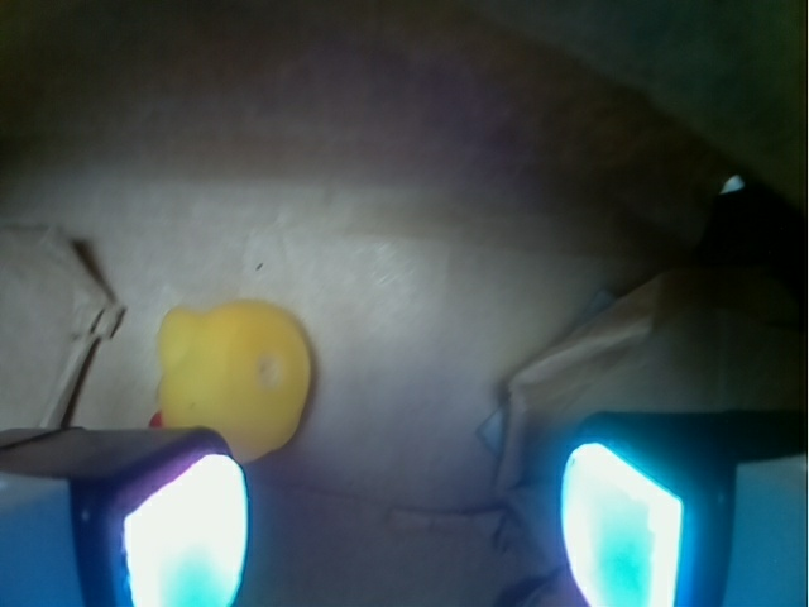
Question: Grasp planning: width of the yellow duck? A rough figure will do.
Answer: My estimate is 3 centimetres.

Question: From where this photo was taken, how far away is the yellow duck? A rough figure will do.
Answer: Around 8 centimetres.

